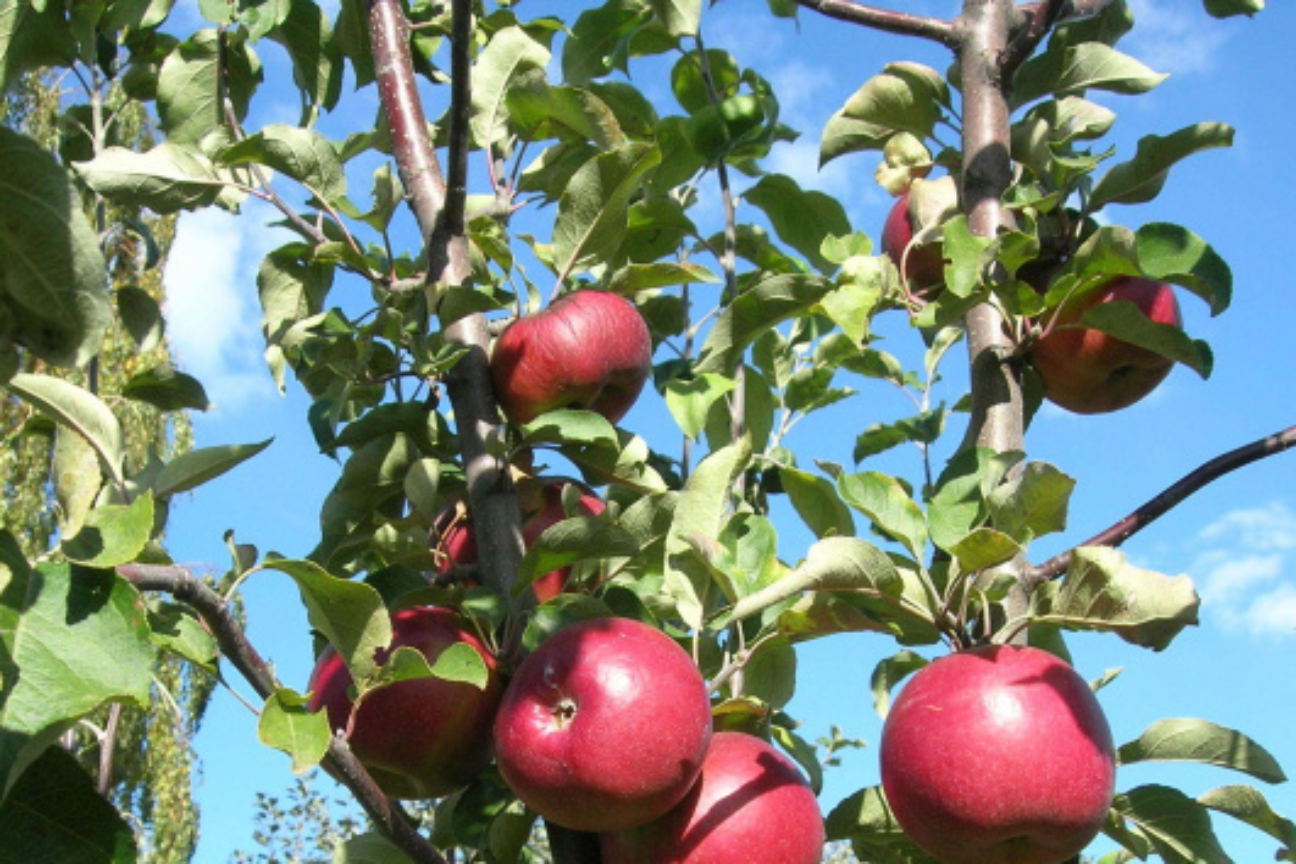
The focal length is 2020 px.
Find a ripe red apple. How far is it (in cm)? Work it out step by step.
Pixel: (999, 760)
Opposite edges: (889, 716), (1106, 806)
Size in the image = √((1106 − 889)² + (806 − 716)²) = 235 px
Real size ≈ 8.1 cm
Distance from the camera = focal length × real size ÷ size in the image = 2020 × 8.1 ÷ 235 = 69.6 cm
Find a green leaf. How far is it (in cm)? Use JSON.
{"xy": [45, 669], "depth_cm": 53.8}
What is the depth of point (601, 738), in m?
0.682
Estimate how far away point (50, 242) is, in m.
0.483
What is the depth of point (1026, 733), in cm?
69.1
